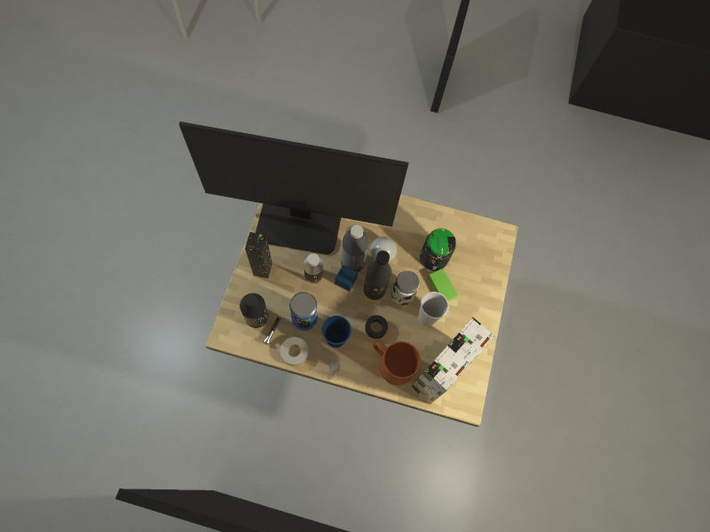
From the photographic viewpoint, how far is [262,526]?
128.4 centimetres

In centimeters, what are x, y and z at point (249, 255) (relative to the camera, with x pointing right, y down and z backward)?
(-25.4, -2.5, -140.2)

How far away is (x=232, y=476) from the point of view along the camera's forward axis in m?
2.188

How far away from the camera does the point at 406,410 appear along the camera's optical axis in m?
2.312

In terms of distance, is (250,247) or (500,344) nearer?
(250,247)

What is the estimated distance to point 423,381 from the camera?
132.8 centimetres

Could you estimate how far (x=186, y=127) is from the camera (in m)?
1.251

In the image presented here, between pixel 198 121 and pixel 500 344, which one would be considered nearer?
pixel 500 344

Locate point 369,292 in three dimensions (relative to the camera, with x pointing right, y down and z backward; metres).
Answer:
(0.037, 0.067, -1.485)

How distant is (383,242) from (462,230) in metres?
0.249

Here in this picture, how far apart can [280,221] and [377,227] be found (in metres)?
0.266

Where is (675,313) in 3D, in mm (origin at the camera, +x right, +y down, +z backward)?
(1394, 206, -2522)

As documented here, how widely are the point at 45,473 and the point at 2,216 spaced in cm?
112.0

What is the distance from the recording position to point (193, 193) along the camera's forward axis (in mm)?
2610

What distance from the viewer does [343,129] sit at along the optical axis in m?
2.775

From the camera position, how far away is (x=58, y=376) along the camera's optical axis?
2289 millimetres

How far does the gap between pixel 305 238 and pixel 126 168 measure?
1447mm

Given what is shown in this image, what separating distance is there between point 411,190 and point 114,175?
1.352m

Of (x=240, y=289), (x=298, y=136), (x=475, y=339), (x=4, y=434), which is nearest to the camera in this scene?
(x=475, y=339)

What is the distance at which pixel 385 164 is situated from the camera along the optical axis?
4.099 feet

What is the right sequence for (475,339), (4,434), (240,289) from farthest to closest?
(4,434)
(240,289)
(475,339)

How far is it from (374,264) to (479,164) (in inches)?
60.99

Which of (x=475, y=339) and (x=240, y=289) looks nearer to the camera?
(x=475, y=339)
